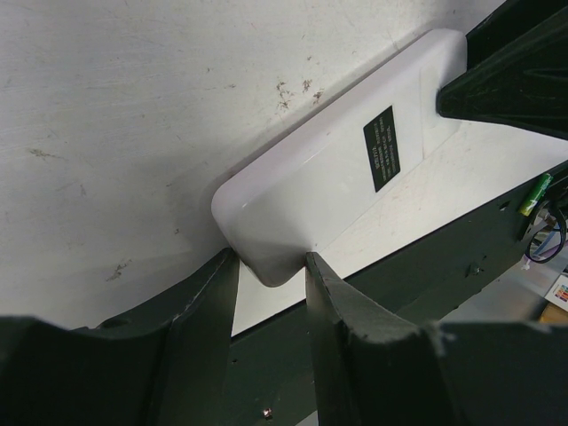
lateral correction for the green battery near (539, 190) - Right.
the green battery near (539, 190) forward separation from fingertips along the gripper's pointing direction - 15.3cm.
